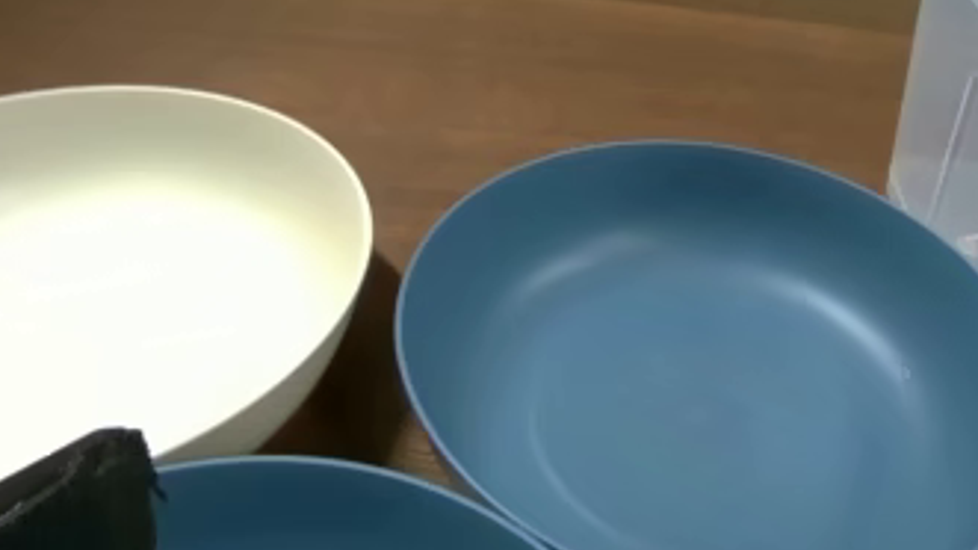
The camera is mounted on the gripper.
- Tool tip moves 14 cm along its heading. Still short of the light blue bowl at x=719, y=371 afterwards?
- Yep
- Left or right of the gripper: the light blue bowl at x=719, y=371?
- Right
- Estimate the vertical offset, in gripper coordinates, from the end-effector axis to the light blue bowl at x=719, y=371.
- 15.3 cm down
